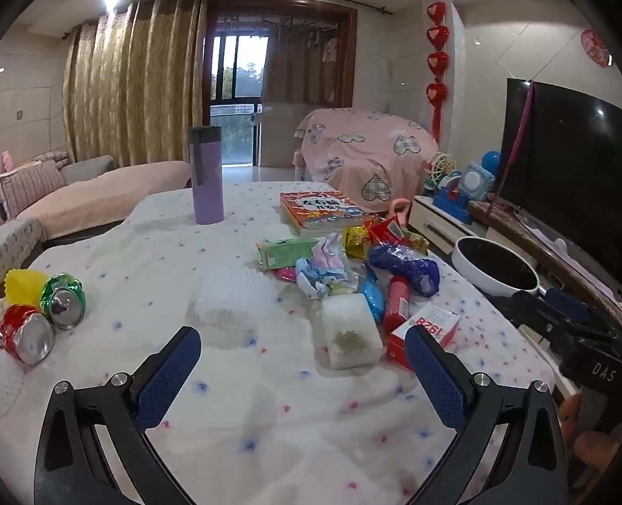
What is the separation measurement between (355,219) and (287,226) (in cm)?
13.4

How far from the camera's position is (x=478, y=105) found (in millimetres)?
1174

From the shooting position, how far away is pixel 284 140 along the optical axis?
3368mm

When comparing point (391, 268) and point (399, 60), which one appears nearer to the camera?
point (391, 268)

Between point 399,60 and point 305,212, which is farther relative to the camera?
point 399,60

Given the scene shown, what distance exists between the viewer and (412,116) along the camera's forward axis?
6.132 ft

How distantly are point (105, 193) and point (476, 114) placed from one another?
2.442 metres

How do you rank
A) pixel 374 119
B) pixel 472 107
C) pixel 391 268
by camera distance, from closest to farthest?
1. pixel 391 268
2. pixel 472 107
3. pixel 374 119

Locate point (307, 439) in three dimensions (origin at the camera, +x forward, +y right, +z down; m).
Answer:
(0.149, -0.001, 0.142)

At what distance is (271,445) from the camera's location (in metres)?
0.141

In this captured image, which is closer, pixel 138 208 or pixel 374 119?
pixel 138 208

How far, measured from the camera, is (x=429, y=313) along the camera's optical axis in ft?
0.814

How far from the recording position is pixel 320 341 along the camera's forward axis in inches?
9.59

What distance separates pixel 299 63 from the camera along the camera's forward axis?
2799 mm

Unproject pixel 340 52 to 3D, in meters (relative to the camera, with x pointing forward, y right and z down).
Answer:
(1.953, 0.338, -2.110)

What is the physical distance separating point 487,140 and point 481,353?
1.608 m

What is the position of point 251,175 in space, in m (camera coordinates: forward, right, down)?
(3.113, -0.791, -1.025)

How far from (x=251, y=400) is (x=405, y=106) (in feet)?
8.241

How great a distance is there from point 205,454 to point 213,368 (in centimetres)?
8.6

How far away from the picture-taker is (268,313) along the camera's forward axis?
27.3cm

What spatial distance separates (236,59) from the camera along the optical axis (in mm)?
2716

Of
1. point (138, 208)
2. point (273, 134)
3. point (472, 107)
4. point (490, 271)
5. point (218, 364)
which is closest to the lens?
point (218, 364)

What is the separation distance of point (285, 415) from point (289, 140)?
3687 millimetres
